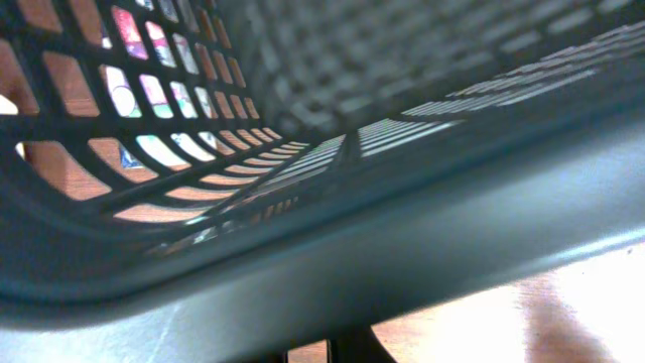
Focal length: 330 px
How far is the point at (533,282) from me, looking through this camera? Depth: 0.309 m.
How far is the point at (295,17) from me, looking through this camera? Depth: 0.302 m.
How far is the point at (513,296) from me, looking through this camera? Depth: 0.313 m.
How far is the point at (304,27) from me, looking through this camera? Depth: 0.303 m.
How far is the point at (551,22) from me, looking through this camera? Depth: 0.275 m.
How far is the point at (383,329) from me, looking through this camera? Depth: 0.334 m.
